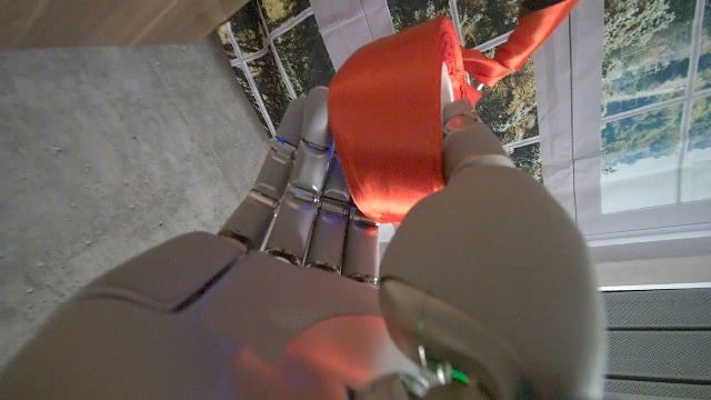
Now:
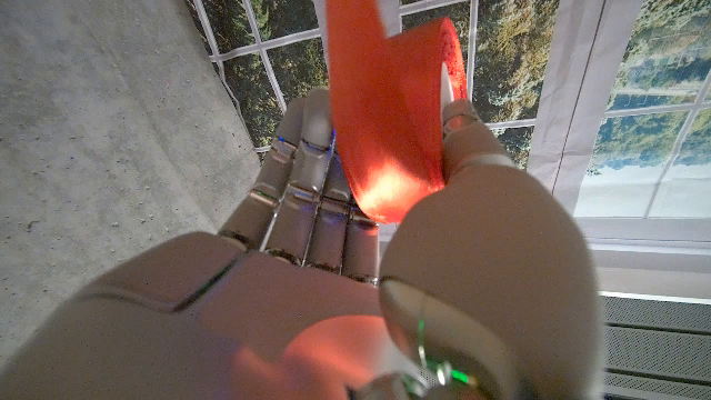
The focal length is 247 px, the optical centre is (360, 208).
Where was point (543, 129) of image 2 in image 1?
[549, 143]
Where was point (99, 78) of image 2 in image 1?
[206, 172]
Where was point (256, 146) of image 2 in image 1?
hidden
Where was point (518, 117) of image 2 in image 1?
[522, 137]
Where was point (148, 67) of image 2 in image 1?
[232, 157]
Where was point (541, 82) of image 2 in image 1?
[535, 107]
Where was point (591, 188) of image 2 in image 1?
[611, 184]
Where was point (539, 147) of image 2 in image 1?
[549, 158]
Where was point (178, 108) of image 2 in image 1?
[251, 181]
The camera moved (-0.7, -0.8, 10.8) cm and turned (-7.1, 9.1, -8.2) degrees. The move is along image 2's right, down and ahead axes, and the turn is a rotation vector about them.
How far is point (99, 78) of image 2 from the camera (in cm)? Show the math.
Match in image 1: (206, 172)
Lens distortion: small, but non-square pixels can throw off triangulation
Estimated depth ≈ 41.6 cm
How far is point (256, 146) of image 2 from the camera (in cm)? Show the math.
Match in image 1: hidden, so can't triangulate
Estimated depth ≈ 64.0 cm
